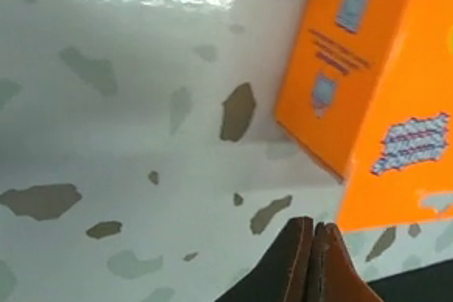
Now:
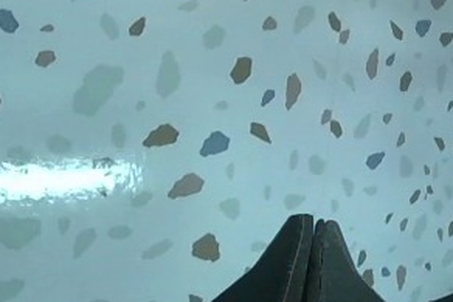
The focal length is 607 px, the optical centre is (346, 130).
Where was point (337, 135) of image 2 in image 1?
out of view
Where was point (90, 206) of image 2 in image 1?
hidden
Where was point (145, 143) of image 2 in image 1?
out of view
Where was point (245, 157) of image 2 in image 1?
out of view
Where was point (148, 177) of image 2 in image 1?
hidden
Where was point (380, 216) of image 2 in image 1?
out of view
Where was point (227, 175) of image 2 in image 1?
out of view
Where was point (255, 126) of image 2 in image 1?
out of view
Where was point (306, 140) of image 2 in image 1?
out of view
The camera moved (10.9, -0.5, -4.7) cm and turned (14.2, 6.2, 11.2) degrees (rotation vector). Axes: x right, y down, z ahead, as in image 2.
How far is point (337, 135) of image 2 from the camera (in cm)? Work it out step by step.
Match in image 1: out of view, so can't triangulate
Estimated depth ~ 38.6 cm
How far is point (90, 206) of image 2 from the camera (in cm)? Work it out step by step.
Match in image 1: hidden, so can't triangulate
Estimated depth ~ 27.3 cm
